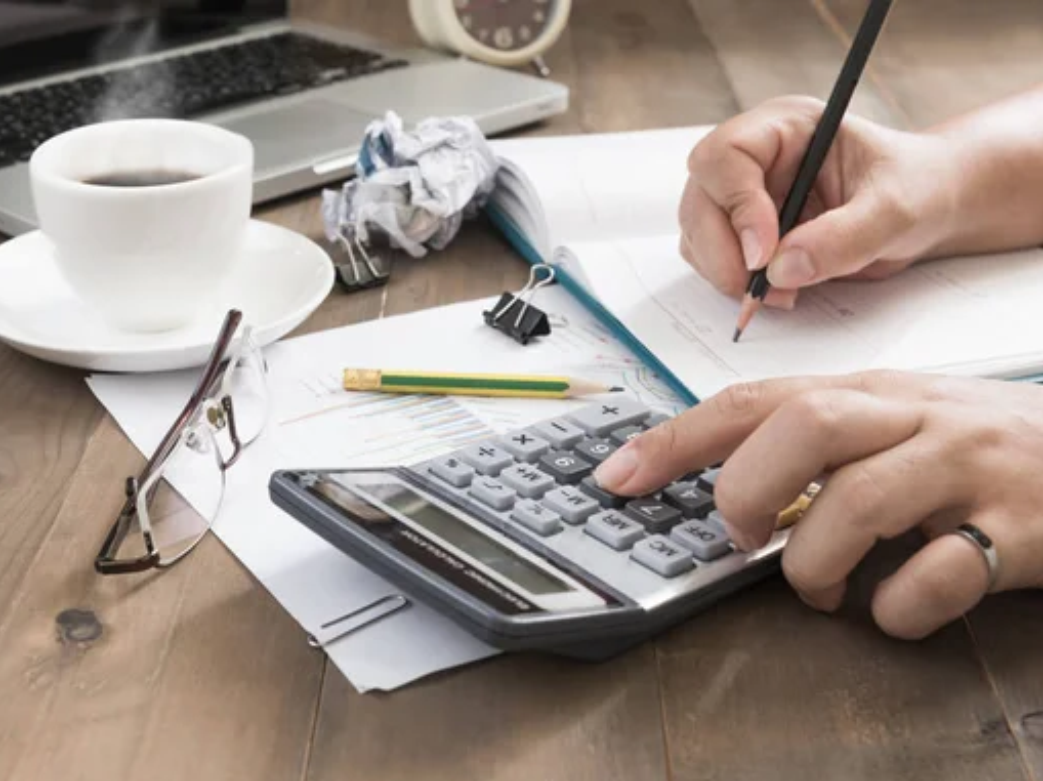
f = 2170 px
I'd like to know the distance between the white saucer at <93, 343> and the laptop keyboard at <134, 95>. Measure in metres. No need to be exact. 0.32 meters
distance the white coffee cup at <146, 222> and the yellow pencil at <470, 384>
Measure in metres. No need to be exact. 0.14 meters
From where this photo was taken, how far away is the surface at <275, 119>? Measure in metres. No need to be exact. 1.10 meters
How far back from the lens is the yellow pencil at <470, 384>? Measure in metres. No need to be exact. 0.83 meters
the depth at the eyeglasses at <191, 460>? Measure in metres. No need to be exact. 0.78 meters
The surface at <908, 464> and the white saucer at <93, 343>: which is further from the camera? the white saucer at <93, 343>
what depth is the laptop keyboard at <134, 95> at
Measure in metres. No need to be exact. 1.14 meters
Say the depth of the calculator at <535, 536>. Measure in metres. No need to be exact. 0.71 meters
